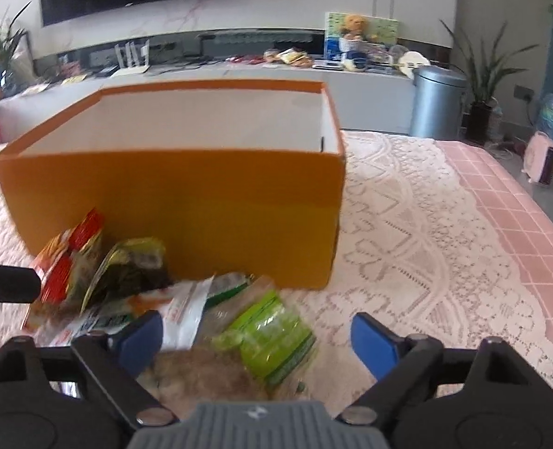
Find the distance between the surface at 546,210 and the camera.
The camera sees the surface at 546,210 at a depth of 116.3 cm.
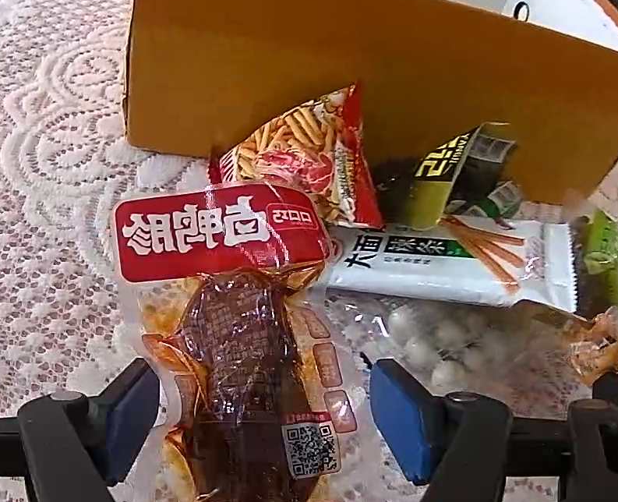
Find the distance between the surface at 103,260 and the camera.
The camera sees the surface at 103,260 at a depth of 25.6 cm.
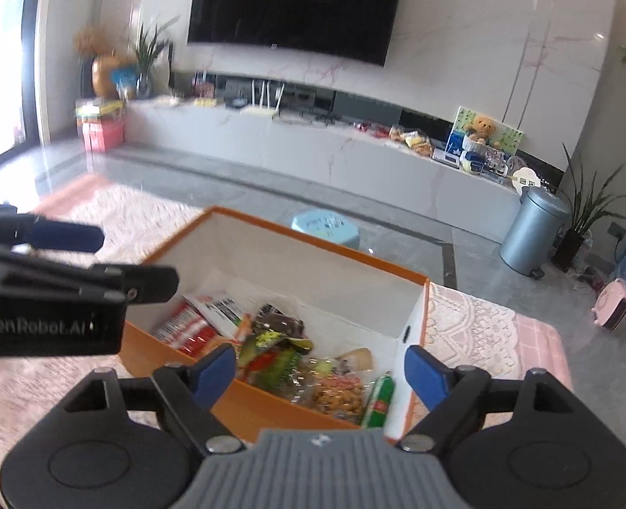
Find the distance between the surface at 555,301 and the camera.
The camera sees the surface at 555,301 at a depth of 126.6 cm.
